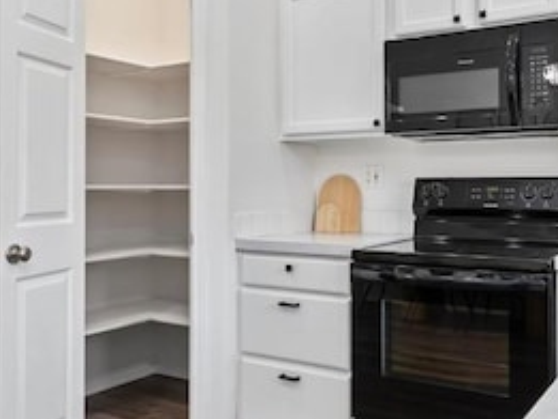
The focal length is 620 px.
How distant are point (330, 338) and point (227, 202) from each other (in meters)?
0.71

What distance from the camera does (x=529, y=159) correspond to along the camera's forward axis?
2.52 m

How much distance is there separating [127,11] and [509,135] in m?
2.32

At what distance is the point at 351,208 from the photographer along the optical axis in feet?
9.82

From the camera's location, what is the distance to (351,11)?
2.67 metres

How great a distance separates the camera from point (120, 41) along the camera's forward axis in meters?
3.66

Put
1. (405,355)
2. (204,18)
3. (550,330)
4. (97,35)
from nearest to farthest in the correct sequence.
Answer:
(550,330) → (405,355) → (204,18) → (97,35)

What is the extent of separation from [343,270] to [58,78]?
4.19ft

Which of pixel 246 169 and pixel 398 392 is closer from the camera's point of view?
pixel 398 392

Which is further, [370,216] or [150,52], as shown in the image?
[150,52]

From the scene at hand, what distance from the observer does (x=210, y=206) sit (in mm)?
2660

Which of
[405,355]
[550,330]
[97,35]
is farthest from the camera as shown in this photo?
[97,35]

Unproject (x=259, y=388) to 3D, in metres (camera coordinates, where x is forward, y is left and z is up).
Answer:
(2.68, 0.06, -0.74)

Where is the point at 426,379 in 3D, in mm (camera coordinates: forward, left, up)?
(2171, -530, -598)

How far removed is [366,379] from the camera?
2.32 metres

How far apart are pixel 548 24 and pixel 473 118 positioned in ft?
1.44

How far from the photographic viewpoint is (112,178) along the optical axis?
144 inches

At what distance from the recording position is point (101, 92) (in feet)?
12.0

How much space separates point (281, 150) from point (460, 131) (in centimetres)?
92

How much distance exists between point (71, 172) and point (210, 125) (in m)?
0.56

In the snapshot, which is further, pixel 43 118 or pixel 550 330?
pixel 43 118

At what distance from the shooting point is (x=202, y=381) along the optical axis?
2.70m

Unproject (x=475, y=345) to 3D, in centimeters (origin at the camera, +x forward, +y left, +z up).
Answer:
(206, -68, -46)
